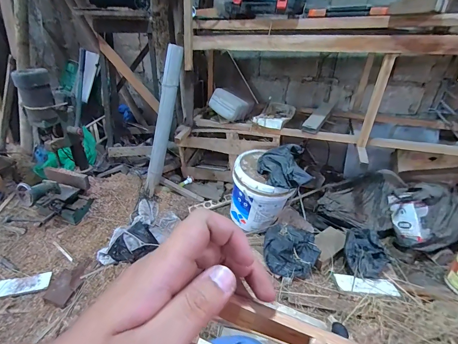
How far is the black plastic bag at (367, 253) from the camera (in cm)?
116.8
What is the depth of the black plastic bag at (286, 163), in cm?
118.6
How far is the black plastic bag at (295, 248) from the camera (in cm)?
120.4
